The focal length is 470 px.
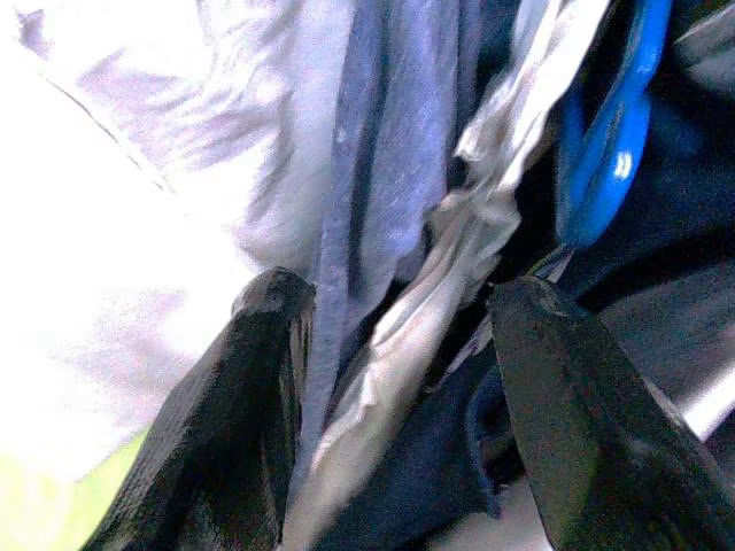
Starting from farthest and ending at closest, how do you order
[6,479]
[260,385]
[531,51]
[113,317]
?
[6,479] > [113,317] > [531,51] > [260,385]

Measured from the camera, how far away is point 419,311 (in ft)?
0.675

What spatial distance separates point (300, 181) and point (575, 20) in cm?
18.8

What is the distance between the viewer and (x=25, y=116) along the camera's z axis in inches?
5.17

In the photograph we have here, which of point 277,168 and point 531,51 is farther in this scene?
point 277,168

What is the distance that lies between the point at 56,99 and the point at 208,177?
0.095 m

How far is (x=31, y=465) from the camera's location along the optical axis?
200mm

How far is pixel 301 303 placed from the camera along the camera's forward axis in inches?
3.32

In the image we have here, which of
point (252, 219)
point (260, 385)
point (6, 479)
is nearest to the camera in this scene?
point (260, 385)

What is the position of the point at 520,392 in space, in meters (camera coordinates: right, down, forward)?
(0.028, 0.023, 0.088)

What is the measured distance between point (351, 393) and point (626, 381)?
0.618 feet

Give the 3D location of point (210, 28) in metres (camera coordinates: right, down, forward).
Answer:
(-0.064, -0.098, 0.185)

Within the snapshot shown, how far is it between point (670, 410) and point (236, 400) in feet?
0.189

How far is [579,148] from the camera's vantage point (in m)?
0.118

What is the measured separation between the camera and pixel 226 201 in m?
0.250

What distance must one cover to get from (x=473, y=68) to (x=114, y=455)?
0.215 metres

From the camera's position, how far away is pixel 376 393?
0.775 feet

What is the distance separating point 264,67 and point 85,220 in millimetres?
115

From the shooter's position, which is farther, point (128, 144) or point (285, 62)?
point (285, 62)

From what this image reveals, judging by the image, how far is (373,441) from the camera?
0.840 feet

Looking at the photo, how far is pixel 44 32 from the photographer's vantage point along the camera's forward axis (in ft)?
0.447

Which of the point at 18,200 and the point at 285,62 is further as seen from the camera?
the point at 285,62

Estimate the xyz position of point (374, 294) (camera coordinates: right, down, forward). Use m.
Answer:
(0.002, 0.008, 0.174)
